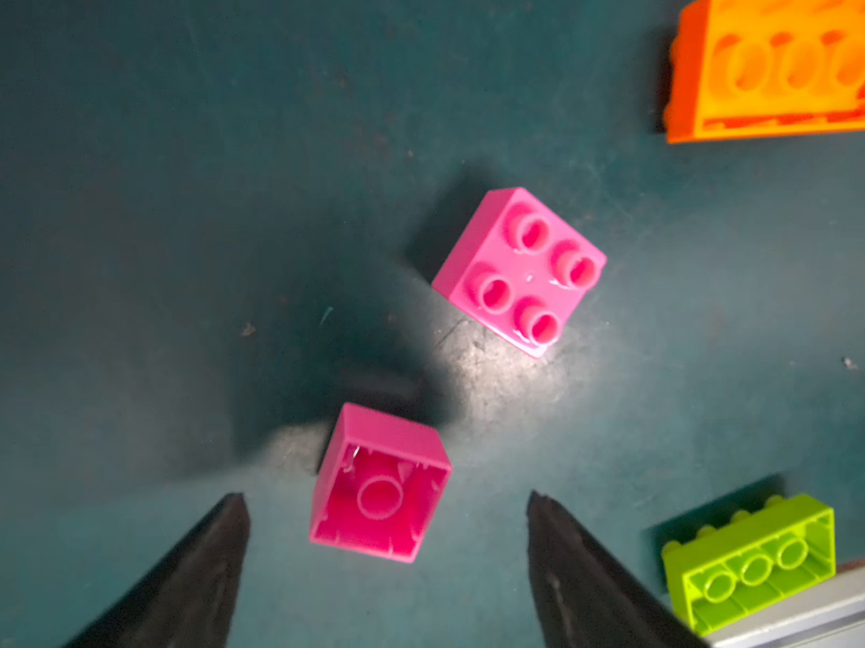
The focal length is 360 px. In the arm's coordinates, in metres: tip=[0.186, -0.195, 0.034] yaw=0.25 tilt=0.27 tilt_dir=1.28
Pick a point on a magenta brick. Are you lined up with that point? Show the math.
Magenta brick: at (378, 487)
Where the gripper would land: (389, 510)
Gap right in the picture ≈ -0.003 m
Gap up in the picture ≈ 0.005 m
Picture right, in the arm's axes = (cos(yaw), sin(yaw)) = (cos(0.25), sin(0.25)) = (0.969, 0.247)
Picture up, in the arm's axes = (-sin(yaw), cos(yaw)) = (-0.247, 0.969)
Move = gap right × picture right + gap up × picture up = -0.003 × (0.969, 0.247) + 0.005 × (-0.247, 0.969) = (-0.004, 0.004) m
New position = tip + move = (0.186, -0.195) + (-0.004, 0.004) = (0.182, -0.191) m
Length of the move = √((-0.004)² + 0.004²) = 0.006 m
Lined up (within 0.02 m)? 0.006 < 0.02, so yes
